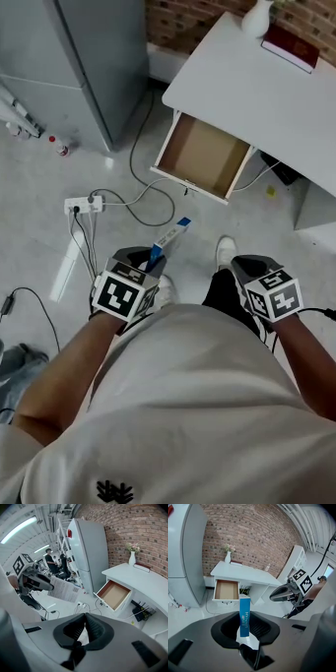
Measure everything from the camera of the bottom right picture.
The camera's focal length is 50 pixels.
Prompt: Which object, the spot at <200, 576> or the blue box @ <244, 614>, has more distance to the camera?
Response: The spot at <200, 576>.

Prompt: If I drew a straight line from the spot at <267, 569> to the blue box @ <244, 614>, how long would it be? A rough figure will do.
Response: 1.40 metres.

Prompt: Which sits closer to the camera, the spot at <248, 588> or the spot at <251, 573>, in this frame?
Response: The spot at <251, 573>.

